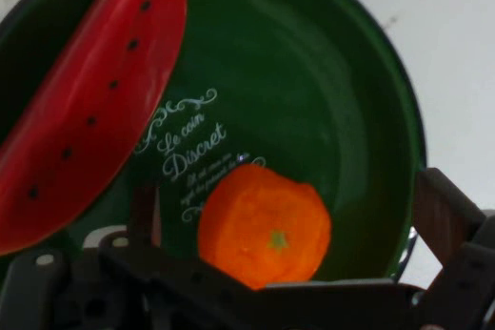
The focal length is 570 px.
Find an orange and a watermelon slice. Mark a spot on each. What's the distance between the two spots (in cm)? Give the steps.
Orange: pixel (266, 226), depth ≈ 25.0 cm
Watermelon slice: pixel (81, 127), depth ≈ 24.6 cm
Gap across the image ≈ 9.0 cm
Depth gap = 25.0 − 24.6 = 0.4 cm
Distance = √(gap across the image² + depth gap²) = √(9.0² + 0.4²) = 9.0 cm
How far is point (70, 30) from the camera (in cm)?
28.7
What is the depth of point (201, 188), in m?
0.298
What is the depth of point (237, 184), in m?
0.262
